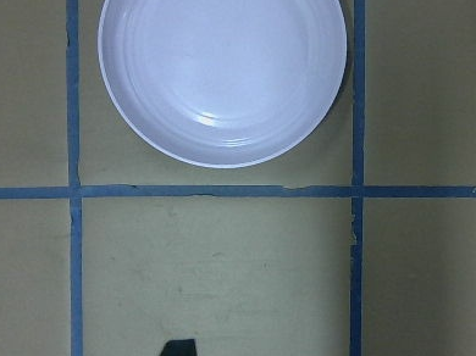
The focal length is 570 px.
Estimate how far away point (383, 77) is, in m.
0.490
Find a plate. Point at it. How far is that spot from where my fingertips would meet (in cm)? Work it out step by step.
Where the fingertips would meet: at (367, 348), depth ≈ 16.0 cm
Plate: at (223, 34), depth ≈ 47.8 cm
Ahead = object depth − fingertip depth = 47.8 − 16.0 = 31.8 cm
Right of the fingertips ≈ -9.6 cm
Down from the fingertips ≈ -15.2 cm
Total distance = √(ahead² + right² + down²) = √(31.8² + (-9.6)² + (-15.2)²) = 36.5 cm
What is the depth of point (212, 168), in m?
0.490
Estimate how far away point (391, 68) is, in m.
0.490
